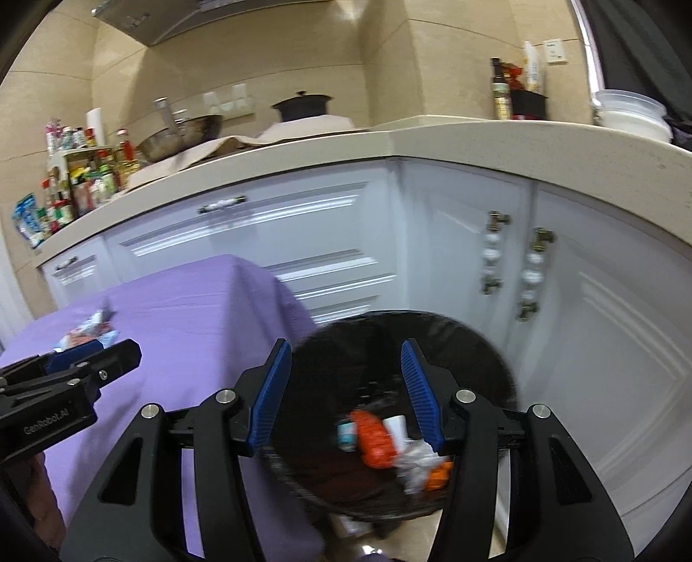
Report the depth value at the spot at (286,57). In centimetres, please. Roughly 81.8 centimetres from the viewpoint.
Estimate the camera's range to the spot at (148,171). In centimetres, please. About 59.6 centimetres.
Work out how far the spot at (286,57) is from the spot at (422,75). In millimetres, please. My estimate is 660 millimetres.
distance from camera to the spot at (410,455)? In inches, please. 11.4 inches or so.
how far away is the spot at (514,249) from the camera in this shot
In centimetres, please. The spot at (514,249) sits about 29.1 centimetres away.
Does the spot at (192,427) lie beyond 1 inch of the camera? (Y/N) Y
